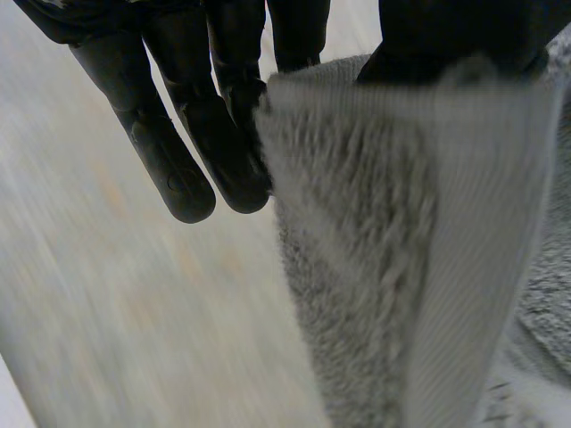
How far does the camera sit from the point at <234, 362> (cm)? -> I'd estimate 49.7 centimetres.
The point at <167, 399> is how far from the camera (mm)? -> I'd estimate 478 millimetres.
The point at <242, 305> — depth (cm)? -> 51.5 centimetres from the camera.
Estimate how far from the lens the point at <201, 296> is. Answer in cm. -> That's 51.1 centimetres.
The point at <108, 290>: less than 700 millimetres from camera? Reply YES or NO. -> YES.
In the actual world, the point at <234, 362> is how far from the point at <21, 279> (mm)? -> Around 325 millimetres, point to point.
